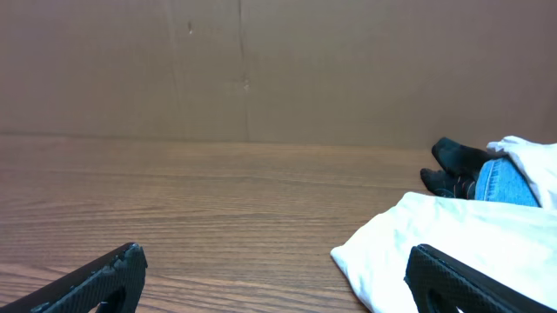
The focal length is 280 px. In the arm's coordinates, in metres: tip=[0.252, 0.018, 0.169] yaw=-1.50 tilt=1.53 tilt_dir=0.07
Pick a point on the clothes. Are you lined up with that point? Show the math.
Clothes: at (452, 243)
Going straight down, the gripper lands: below the picture
Gap right in the picture ≈ 0.189 m
Gap up in the picture ≈ 0.159 m
Picture right, in the arm's axes = (cos(yaw), sin(yaw)) = (cos(-1.50), sin(-1.50)) = (0.071, -0.997)
Picture up, in the arm's axes = (-sin(yaw), cos(yaw)) = (0.997, 0.071)
Move = gap right * picture right + gap up * picture up = 0.189 * (0.071, -0.997) + 0.159 * (0.997, 0.071) = (0.172, -0.177) m
Goal = tip + move = (0.252, 0.018) + (0.172, -0.177) = (0.424, -0.159) m
Distance to move = sqrt(0.172^2 + (-0.177)^2) = 0.247 m
Lined up (within 0.02 m)? 0.247 >= 0.02, so no
